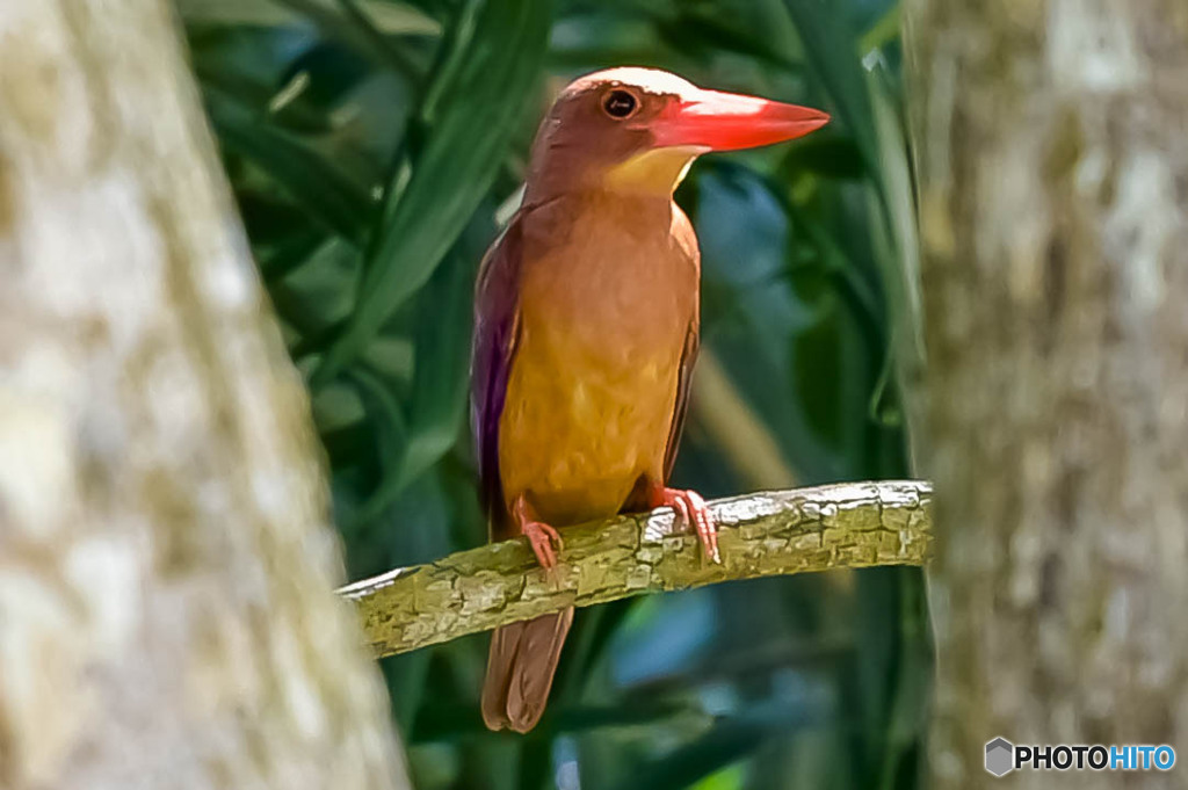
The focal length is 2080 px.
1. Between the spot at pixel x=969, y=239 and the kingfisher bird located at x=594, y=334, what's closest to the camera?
the spot at pixel x=969, y=239
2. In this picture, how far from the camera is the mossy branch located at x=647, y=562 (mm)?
642 millimeters
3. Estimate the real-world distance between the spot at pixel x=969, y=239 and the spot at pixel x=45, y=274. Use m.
0.145 meters
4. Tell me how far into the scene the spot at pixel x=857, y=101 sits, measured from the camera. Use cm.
76.1 centimeters
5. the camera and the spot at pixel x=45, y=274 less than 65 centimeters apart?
yes
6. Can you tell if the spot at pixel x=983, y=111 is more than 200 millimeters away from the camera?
yes
